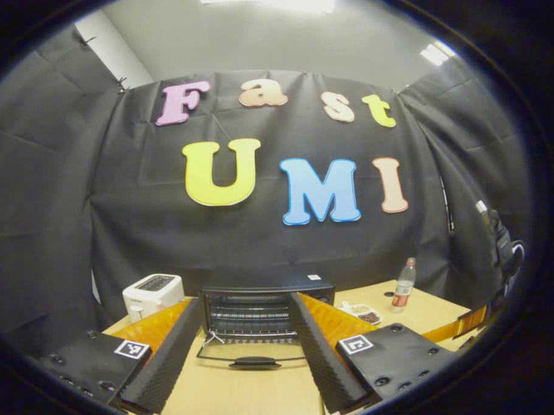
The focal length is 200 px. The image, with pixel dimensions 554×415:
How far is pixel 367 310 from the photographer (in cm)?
55.5

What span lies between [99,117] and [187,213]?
0.929 metres

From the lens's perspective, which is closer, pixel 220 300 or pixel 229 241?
pixel 220 300

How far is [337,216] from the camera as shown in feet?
2.740

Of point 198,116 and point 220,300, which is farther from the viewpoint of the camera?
point 198,116

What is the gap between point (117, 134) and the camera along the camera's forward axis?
2.508ft

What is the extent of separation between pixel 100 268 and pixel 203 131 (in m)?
0.992

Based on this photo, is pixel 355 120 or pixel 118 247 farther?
pixel 355 120

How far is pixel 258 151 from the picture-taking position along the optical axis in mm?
853

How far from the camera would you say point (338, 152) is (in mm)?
890

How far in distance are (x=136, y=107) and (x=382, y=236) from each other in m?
1.634

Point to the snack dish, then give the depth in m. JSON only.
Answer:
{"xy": [363, 314], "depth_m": 0.536}

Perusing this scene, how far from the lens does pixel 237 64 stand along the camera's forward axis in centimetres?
193.0

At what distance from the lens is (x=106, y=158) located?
72.2 centimetres

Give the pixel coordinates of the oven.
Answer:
(262,299)

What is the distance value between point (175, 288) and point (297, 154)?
2.598ft

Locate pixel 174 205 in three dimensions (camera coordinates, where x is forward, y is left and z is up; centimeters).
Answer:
(74.3, 43.1, 1.2)

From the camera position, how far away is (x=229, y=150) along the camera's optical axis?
84.4 cm

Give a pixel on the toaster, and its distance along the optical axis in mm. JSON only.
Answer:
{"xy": [152, 292], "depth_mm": 408}

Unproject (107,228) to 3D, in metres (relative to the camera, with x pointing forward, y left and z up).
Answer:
(0.676, 0.810, -0.116)
